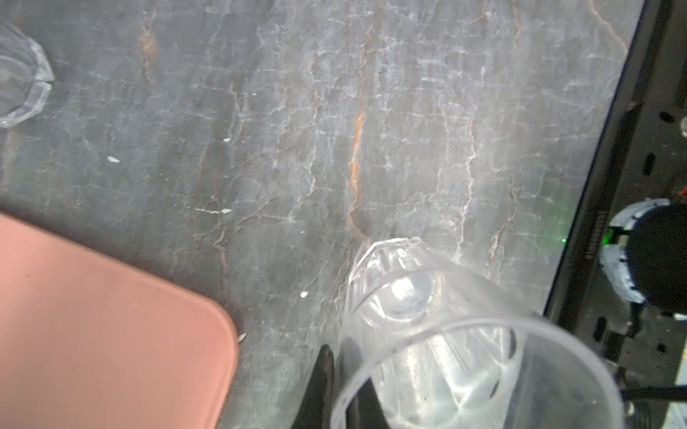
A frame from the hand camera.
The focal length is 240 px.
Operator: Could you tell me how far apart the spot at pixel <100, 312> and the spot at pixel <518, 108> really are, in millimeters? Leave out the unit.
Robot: 324
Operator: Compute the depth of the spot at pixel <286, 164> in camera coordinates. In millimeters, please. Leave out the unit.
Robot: 173
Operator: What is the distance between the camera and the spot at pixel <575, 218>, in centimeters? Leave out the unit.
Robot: 17
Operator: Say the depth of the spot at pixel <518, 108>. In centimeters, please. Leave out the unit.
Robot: 18
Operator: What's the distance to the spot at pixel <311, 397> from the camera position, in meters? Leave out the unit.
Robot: 0.07
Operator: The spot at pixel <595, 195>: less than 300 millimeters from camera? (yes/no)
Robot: yes
